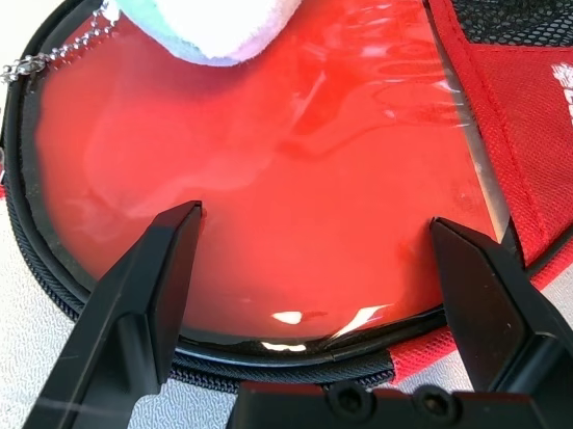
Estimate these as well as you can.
Work out how far the spot at (490,203) is from the spot at (302,168).
(A) 67 mm (B) 128 mm

(A) 67 mm

Say the depth of the spot at (302,168).
(A) 140 mm (B) 78 mm

(A) 140 mm

The spot at (480,228) is how far from the camera?
(A) 93 mm (B) 62 mm (C) 140 mm

(C) 140 mm

